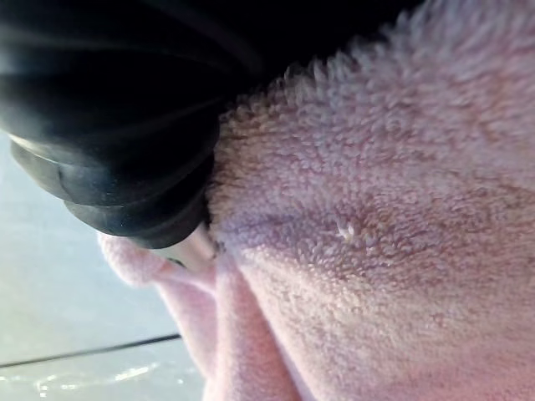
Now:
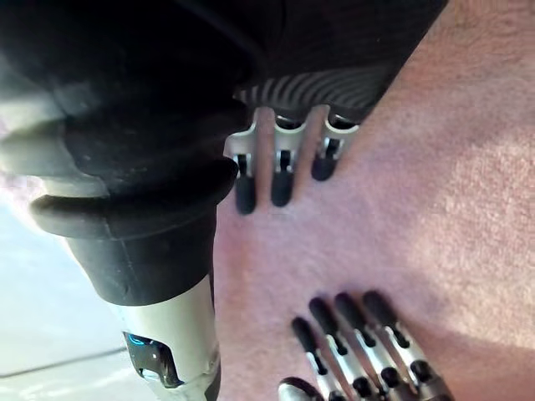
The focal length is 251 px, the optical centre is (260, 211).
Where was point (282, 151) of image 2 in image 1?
moved
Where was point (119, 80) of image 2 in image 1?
on the gripper
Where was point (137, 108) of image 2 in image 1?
on the gripper
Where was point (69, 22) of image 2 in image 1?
on the gripper
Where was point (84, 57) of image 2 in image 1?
on the gripper
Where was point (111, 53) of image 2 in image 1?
on the gripper
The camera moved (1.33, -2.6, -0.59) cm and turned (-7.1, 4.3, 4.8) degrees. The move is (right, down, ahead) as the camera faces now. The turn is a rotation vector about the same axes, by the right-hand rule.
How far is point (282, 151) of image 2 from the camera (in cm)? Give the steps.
In image 1: it moved, so can't triangulate
Depth by eye ≈ 15.7 cm
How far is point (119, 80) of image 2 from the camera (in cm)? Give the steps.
In image 1: it moves with the camera, so can't triangulate
Depth by eye ≈ 4.2 cm
